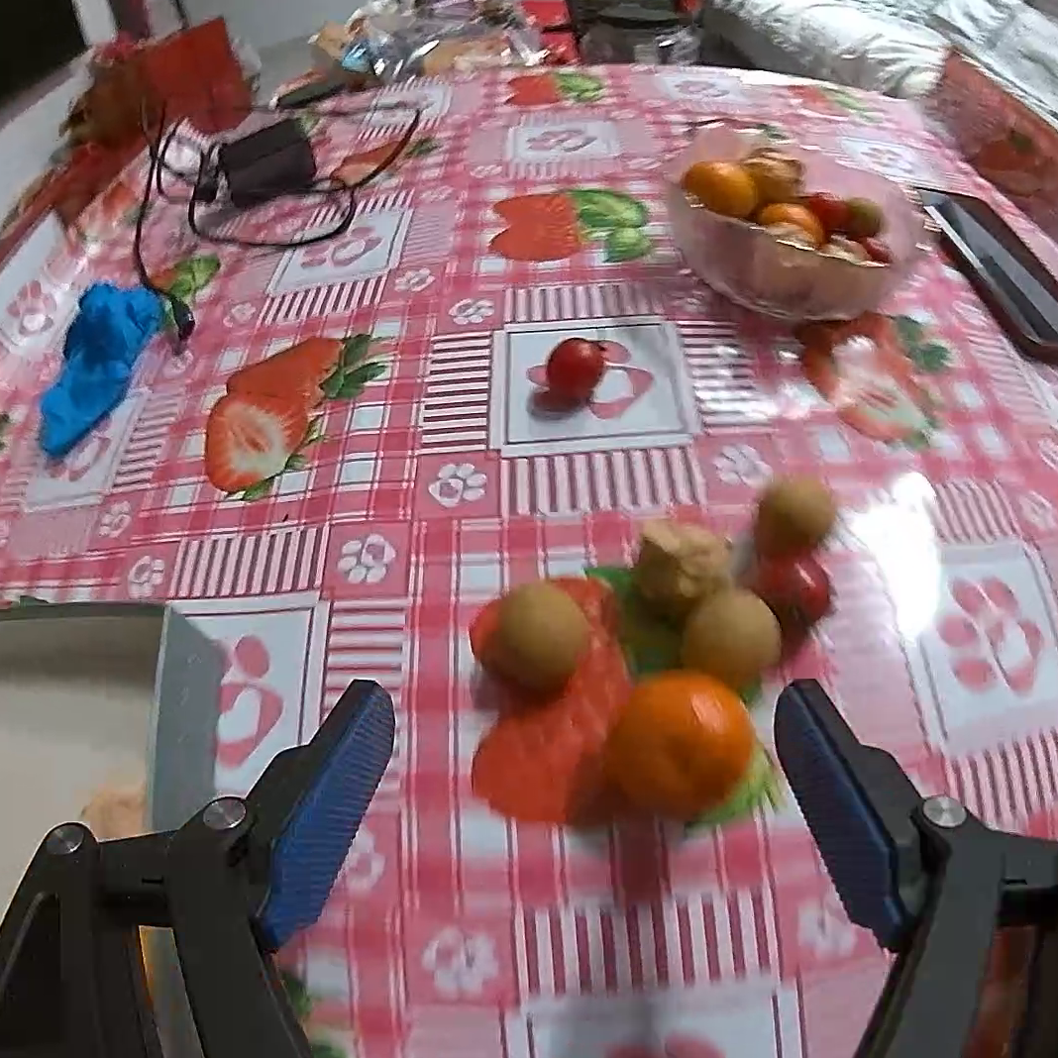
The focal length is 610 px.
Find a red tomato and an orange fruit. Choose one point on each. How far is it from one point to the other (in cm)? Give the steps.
Red tomato: at (578, 362), depth ≈ 21.0 cm
Orange fruit: at (677, 755), depth ≈ 12.8 cm
Difference in the image plane ≈ 11.2 cm
Depth difference = 21.0 − 12.8 = 8.2 cm
Distance = √(difference in the image plane² + depth difference²) = √(11.2² + 8.2²) = 13.9 cm
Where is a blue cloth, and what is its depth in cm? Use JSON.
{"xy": [115, 321], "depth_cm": 23.0}
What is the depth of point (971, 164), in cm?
36.3
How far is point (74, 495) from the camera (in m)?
0.209
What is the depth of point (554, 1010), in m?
0.119
